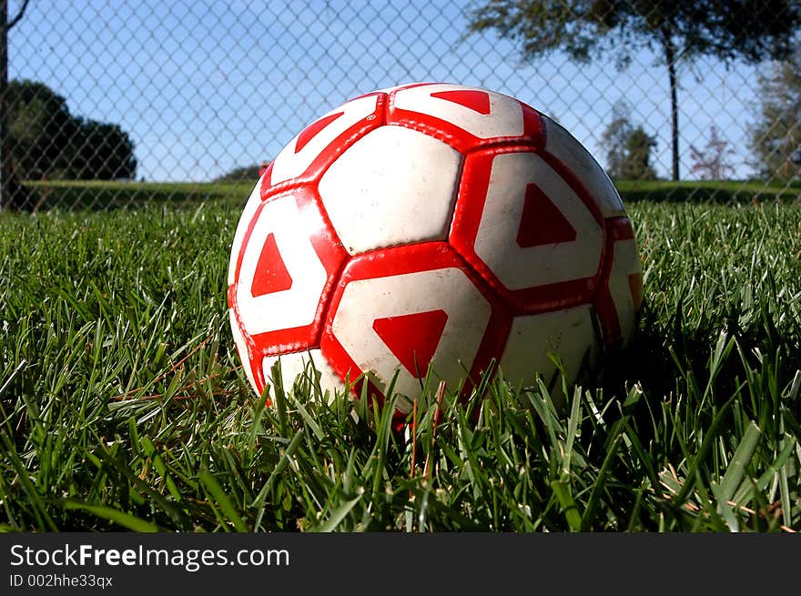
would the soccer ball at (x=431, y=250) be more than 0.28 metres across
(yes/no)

no

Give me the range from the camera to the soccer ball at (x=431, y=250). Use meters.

approximately 0.573 metres

